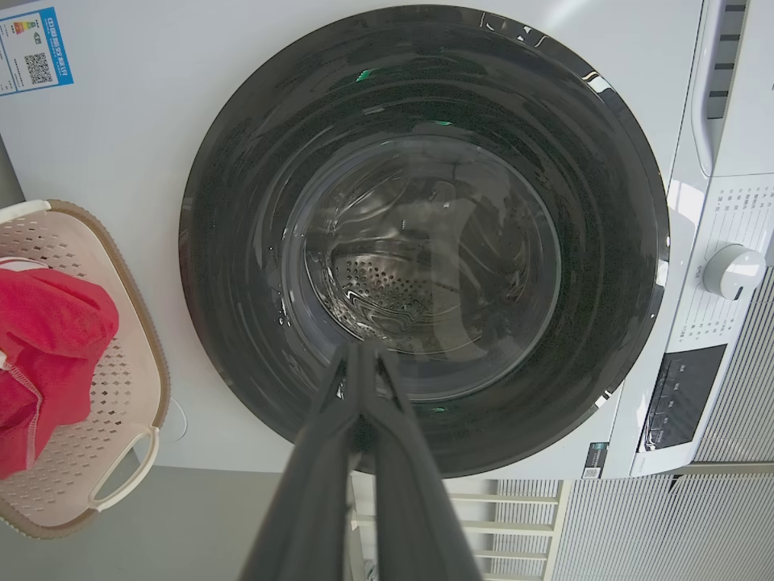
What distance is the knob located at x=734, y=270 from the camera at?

361 mm

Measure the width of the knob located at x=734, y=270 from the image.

50 mm

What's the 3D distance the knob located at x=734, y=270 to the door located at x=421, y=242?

295 mm

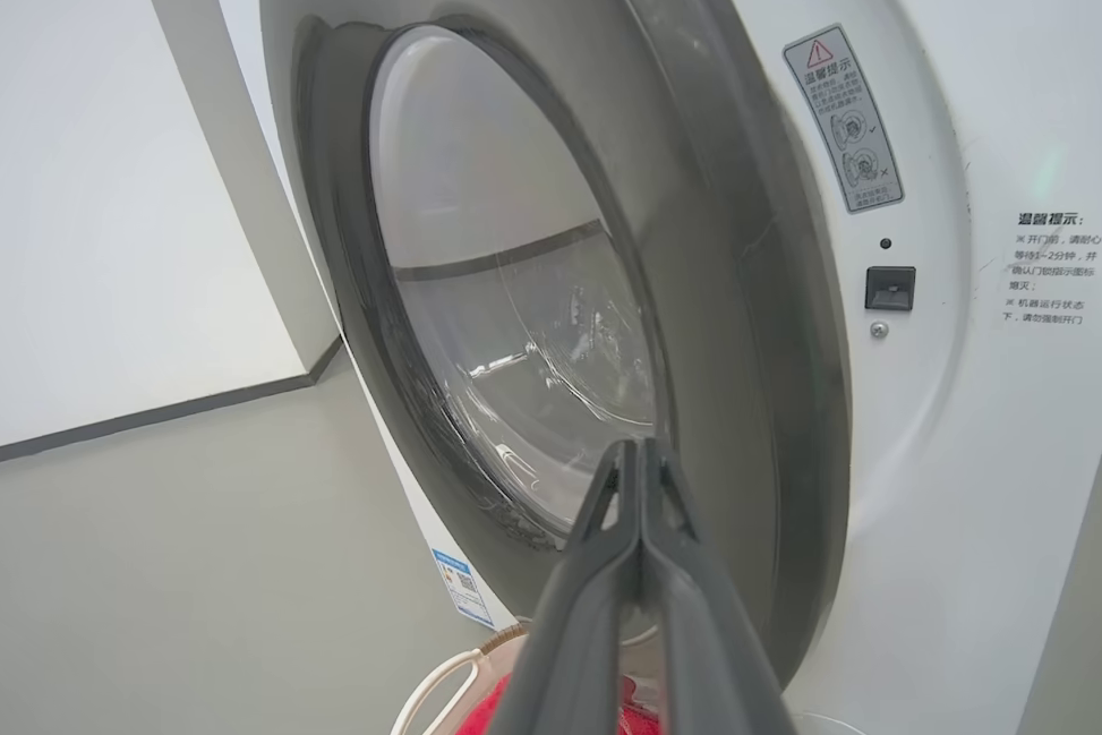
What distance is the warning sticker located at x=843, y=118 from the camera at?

240 mm

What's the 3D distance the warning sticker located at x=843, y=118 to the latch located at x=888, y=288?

80 mm

